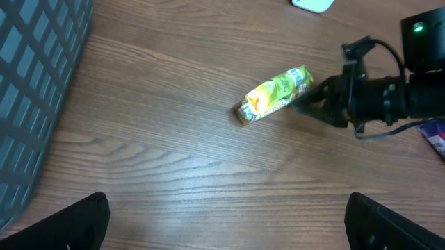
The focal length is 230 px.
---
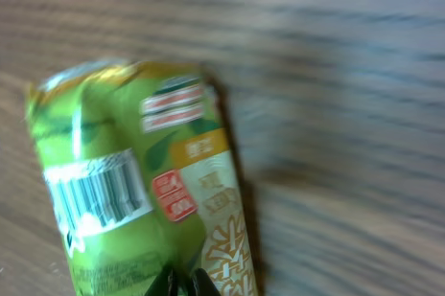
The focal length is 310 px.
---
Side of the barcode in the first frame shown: right.
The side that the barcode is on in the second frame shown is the left.
